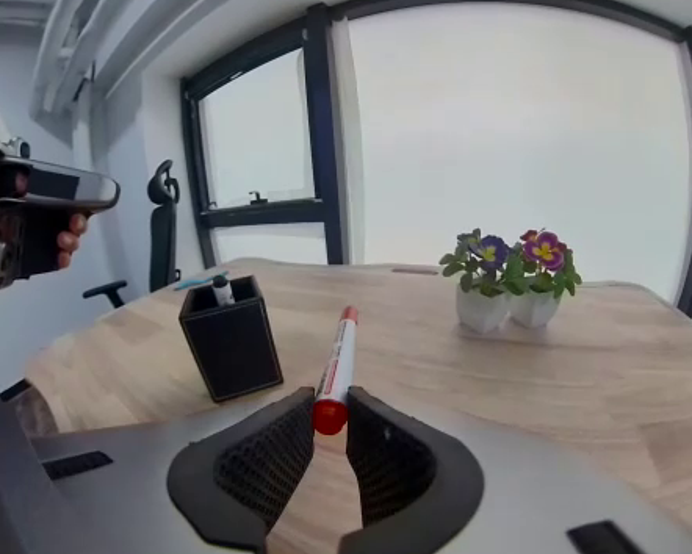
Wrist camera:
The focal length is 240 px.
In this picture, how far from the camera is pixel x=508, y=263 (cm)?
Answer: The estimated depth of pixel x=508, y=263 from the camera is 27.3 cm.
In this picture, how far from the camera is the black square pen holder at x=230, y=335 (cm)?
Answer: The estimated depth of the black square pen holder at x=230, y=335 from the camera is 22.1 cm.
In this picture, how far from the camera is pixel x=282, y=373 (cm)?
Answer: The estimated depth of pixel x=282, y=373 from the camera is 28.6 cm.
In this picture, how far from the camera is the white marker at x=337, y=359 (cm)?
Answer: The estimated depth of the white marker at x=337, y=359 from the camera is 12.4 cm.
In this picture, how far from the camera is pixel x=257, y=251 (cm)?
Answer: The estimated depth of pixel x=257, y=251 from the camera is 124.4 cm.
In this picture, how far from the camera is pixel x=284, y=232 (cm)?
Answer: The estimated depth of pixel x=284, y=232 from the camera is 113.2 cm.
